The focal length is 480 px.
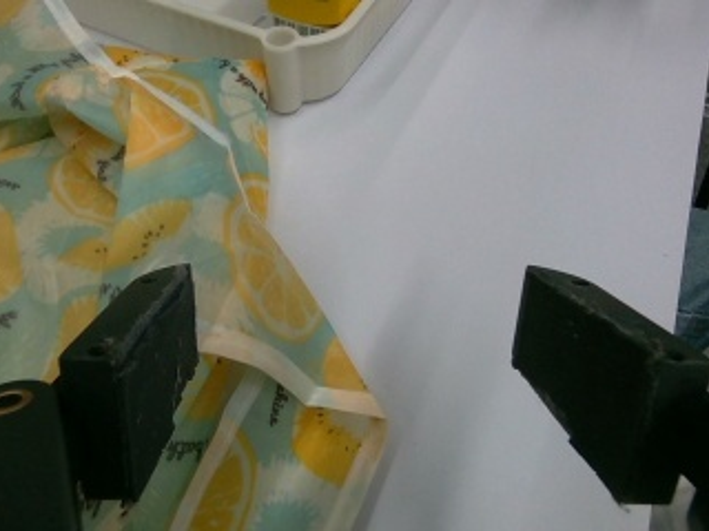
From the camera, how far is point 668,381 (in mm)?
70

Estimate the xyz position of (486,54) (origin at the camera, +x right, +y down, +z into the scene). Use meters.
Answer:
(0.070, -0.113, 0.262)

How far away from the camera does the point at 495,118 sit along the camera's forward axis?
235mm

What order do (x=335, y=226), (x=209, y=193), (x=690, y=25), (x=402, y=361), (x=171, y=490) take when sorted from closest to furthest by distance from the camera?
(x=171, y=490) < (x=209, y=193) < (x=402, y=361) < (x=335, y=226) < (x=690, y=25)

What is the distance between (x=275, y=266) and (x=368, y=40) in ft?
0.504

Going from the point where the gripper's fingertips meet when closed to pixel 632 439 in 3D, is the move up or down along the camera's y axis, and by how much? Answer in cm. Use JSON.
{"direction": "down", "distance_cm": 1.9}

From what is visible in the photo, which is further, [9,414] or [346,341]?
[346,341]

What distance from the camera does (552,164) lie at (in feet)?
0.727

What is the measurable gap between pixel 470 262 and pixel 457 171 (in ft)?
0.156

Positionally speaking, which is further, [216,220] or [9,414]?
[216,220]

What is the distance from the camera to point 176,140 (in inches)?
5.69

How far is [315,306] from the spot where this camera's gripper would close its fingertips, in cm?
5.1

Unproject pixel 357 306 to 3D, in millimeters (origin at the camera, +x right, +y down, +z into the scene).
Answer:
(1, 15, 178)

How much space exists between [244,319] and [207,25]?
152mm

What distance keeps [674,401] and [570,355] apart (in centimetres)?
1.7

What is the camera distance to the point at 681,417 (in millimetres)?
72

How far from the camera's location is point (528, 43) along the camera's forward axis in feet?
0.885

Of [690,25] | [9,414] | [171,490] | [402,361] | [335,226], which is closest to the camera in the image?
[9,414]

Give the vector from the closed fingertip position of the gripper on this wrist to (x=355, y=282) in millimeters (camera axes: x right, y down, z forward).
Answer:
(-1, 0, 70)

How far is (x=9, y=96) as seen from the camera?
0.511 ft

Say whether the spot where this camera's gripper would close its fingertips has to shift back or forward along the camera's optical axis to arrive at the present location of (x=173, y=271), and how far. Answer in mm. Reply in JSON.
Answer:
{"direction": "back", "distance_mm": 22}

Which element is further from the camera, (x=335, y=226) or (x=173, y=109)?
(x=335, y=226)

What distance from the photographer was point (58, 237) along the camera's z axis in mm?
138

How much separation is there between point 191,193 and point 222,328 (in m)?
0.043

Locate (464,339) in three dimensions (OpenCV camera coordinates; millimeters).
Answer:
(38, 26, 174)

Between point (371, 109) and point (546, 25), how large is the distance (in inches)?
4.90

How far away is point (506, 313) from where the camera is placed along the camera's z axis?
0.592 feet
